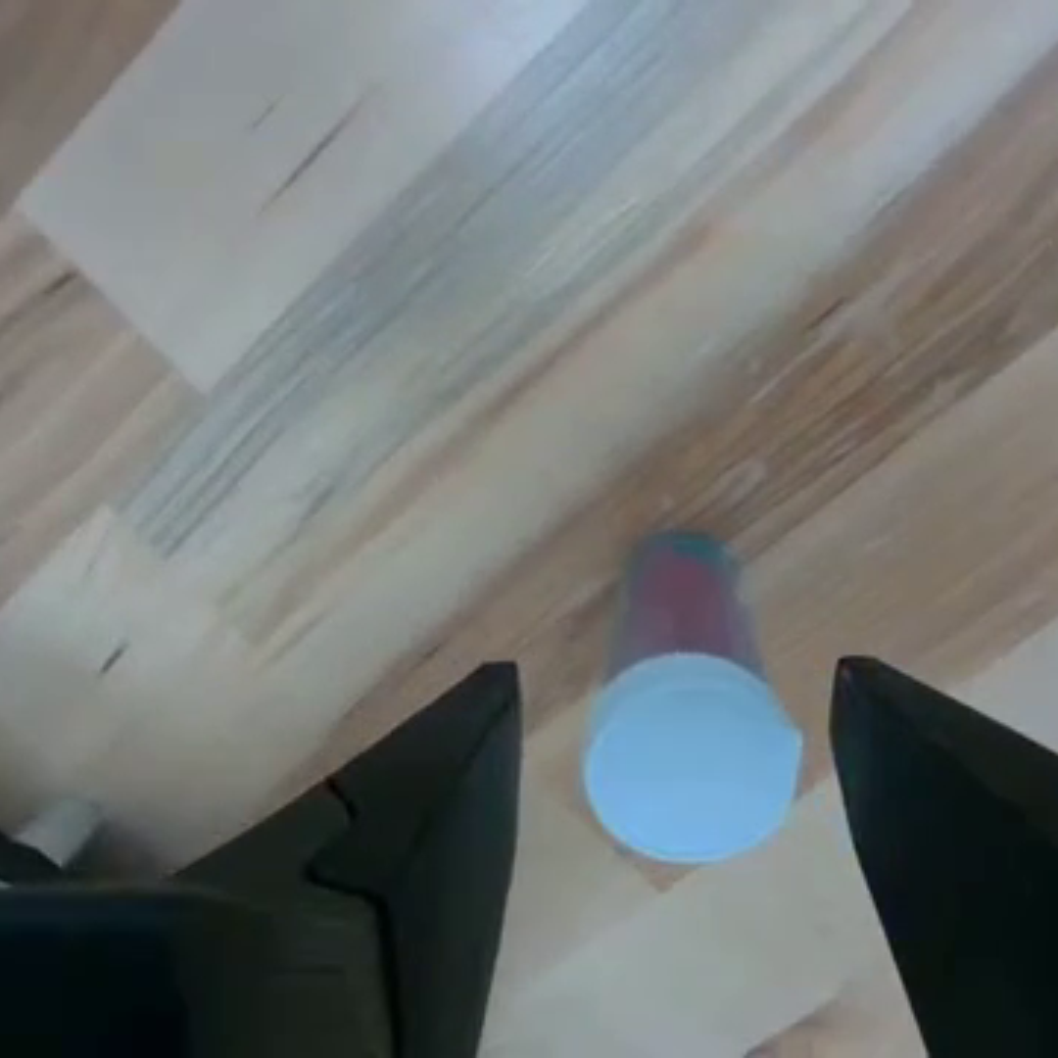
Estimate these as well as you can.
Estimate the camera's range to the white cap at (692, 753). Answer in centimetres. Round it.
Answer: Roughly 11 cm from the viewpoint.
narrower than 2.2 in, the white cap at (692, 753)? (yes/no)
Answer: Yes.
